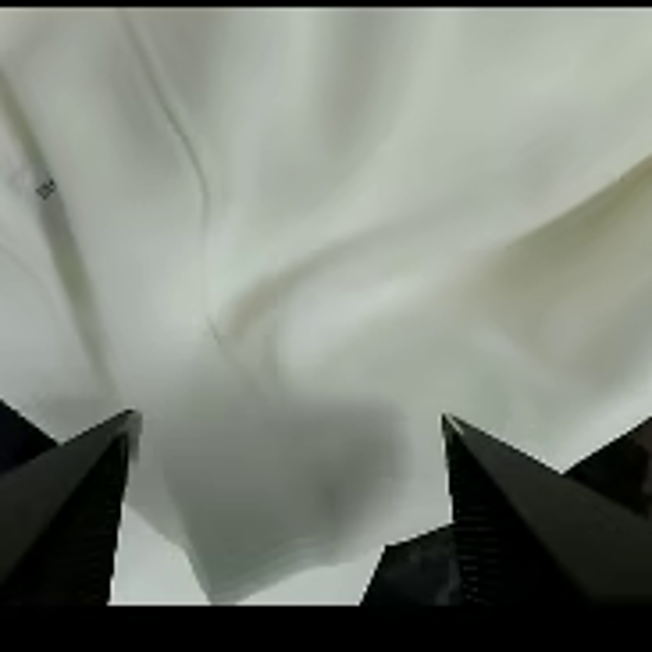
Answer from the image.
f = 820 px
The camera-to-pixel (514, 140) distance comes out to 25 centimetres.
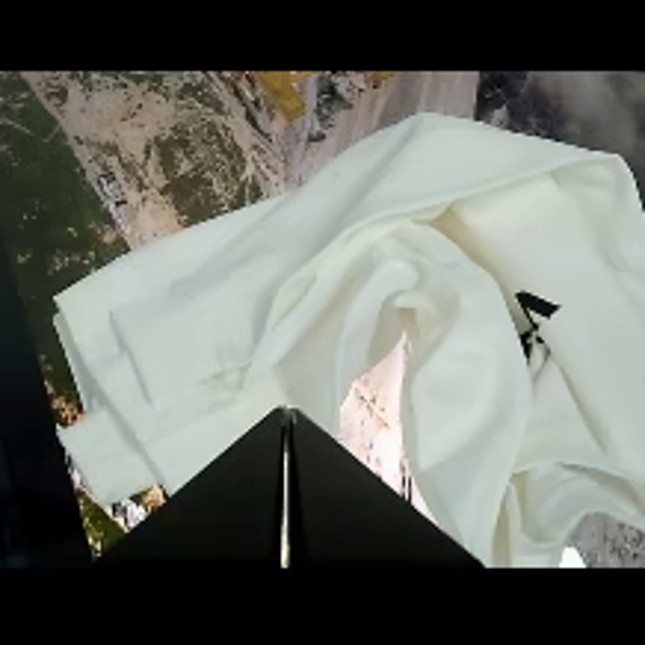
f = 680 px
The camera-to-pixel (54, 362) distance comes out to 54 centimetres.
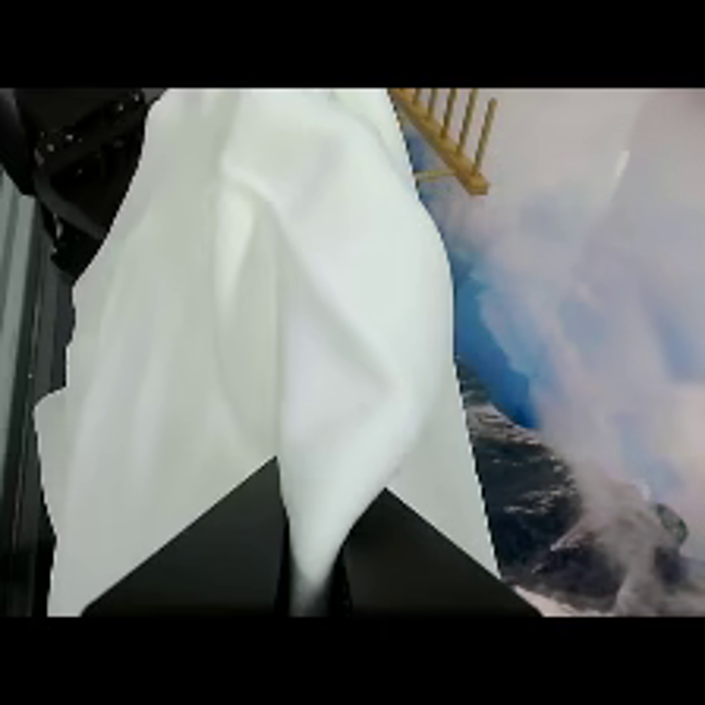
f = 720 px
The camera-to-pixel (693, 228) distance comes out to 84 centimetres.
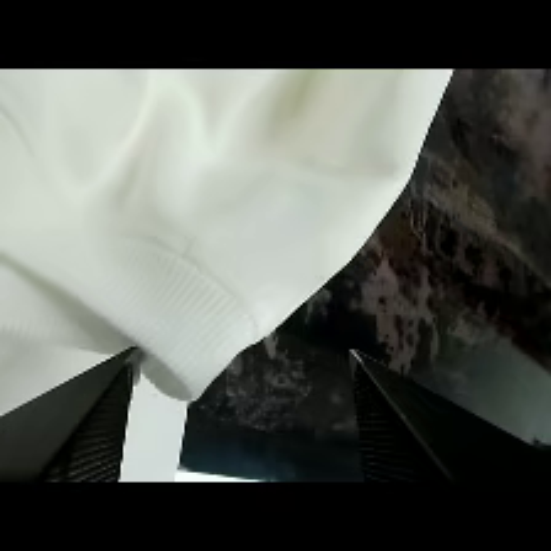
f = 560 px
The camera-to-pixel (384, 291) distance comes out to 38 centimetres.
